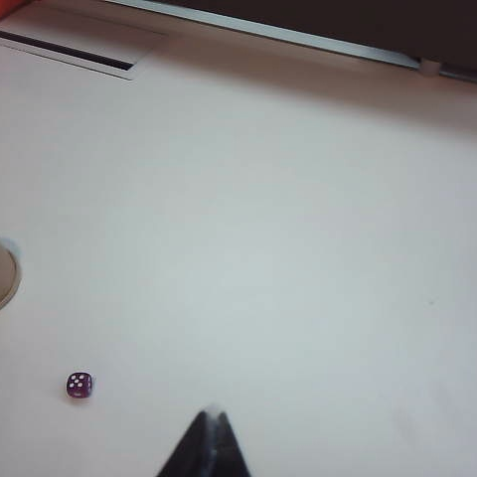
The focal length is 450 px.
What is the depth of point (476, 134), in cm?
45.6
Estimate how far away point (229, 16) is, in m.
0.566
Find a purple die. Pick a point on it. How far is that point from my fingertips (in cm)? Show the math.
Where the fingertips would meet: at (211, 413), depth ≈ 9.6 cm
Purple die: at (80, 386), depth ≈ 27.6 cm
Ahead = object depth - fingertip depth = 27.6 - 9.6 = 18.0 cm
Right of the fingertips ≈ -9.6 cm
Down from the fingertips ≈ 5.3 cm
Distance = sqrt(ahead^2 + right^2 + down^2) = sqrt(18.0^2 + (-9.6)^2 + 5.3^2) = 21.1 cm
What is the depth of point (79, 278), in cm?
33.9
